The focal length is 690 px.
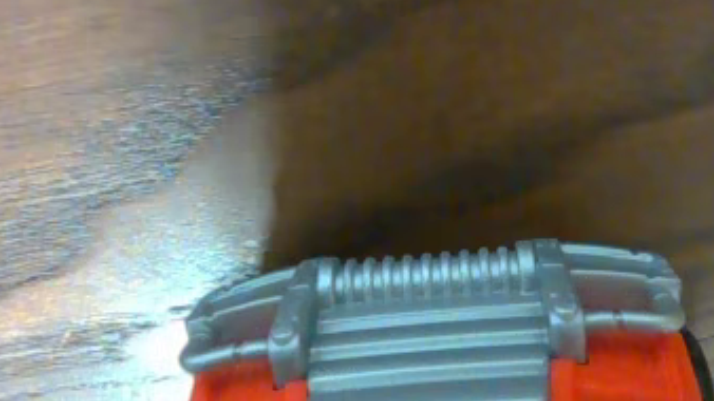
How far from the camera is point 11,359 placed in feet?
0.364

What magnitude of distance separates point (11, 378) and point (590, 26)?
0.100m

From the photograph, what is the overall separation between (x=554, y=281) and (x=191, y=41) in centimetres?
5.5

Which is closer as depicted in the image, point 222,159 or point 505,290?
point 505,290

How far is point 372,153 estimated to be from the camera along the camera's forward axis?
0.093 metres

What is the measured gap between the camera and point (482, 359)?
0.066 m

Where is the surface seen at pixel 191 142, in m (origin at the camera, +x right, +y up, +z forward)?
(-0.022, 0.007, 0.096)

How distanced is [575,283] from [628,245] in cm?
2.3

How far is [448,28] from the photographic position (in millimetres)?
86

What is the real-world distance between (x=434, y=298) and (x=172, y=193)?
1.69 inches

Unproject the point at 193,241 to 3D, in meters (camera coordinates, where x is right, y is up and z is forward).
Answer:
(-0.023, -0.006, 0.100)

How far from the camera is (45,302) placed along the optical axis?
107 millimetres

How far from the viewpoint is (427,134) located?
0.091 m

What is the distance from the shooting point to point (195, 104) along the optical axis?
94 millimetres

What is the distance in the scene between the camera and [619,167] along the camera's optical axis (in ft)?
0.290

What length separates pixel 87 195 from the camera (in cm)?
10.0

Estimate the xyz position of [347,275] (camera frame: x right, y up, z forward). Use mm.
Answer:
(-1, -9, 78)

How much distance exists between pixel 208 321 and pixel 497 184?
41 millimetres

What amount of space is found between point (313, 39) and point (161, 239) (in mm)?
36
